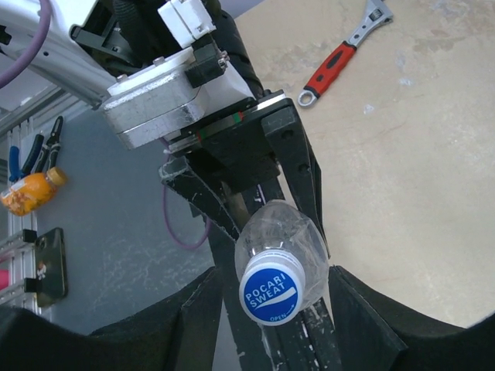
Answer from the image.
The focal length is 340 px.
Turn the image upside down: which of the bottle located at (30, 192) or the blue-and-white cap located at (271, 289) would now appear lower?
the bottle
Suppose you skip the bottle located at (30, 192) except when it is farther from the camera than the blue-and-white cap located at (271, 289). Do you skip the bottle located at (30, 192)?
no
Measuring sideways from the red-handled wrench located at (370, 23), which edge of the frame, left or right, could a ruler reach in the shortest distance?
right
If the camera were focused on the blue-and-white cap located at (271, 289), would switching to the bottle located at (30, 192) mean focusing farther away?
yes
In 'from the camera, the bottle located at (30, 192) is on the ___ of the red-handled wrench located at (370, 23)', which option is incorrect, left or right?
right
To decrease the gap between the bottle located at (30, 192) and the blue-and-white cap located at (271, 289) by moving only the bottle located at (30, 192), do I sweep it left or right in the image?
right
